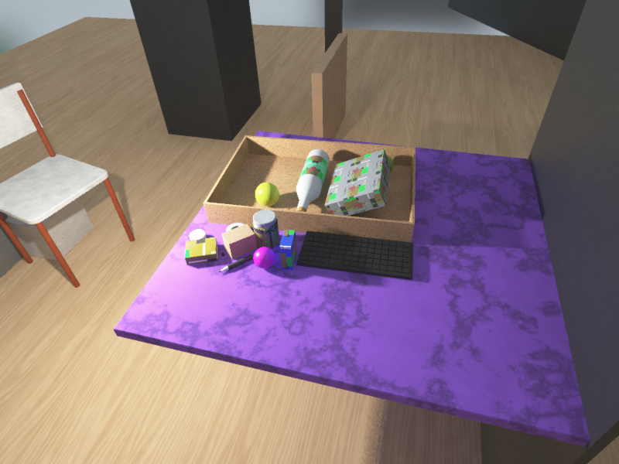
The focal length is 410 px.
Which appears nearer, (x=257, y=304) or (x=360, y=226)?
(x=257, y=304)

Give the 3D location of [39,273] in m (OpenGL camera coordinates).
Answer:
(-1.434, -0.220, -2.206)

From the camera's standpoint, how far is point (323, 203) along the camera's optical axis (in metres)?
1.30

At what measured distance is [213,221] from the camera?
1247 millimetres

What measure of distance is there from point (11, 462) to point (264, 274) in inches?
50.12

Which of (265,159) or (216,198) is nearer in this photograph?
(216,198)

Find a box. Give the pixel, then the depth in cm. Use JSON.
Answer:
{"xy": [359, 185], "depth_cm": 120.3}

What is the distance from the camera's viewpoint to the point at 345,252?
1121mm

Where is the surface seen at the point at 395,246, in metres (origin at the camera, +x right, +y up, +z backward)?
(0.235, -0.039, -1.132)

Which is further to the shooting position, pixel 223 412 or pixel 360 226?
pixel 223 412

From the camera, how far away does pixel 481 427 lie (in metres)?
1.52

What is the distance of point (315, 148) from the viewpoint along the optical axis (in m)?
1.47

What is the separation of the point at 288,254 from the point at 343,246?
0.17 metres

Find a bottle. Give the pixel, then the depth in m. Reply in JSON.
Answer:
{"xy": [312, 178], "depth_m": 1.276}

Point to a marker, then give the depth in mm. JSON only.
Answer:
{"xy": [238, 262], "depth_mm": 1109}

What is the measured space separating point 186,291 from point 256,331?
226 millimetres

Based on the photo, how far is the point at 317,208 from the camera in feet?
4.21

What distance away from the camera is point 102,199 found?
2675 millimetres

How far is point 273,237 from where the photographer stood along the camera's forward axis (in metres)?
1.13

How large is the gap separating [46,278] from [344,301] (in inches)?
73.87
